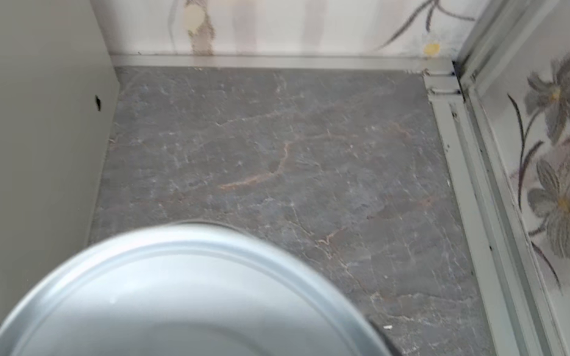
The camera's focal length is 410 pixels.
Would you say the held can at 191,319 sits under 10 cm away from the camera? yes
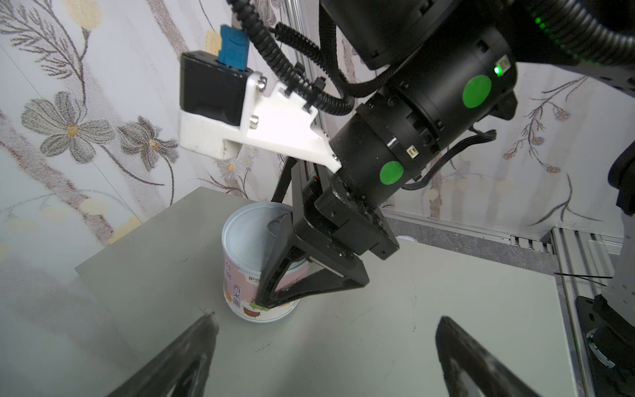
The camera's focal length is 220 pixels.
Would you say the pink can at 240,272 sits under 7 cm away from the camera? no
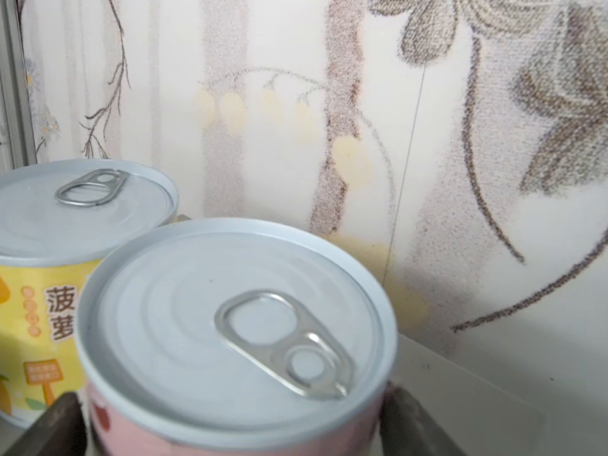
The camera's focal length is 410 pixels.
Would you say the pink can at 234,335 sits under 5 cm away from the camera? no
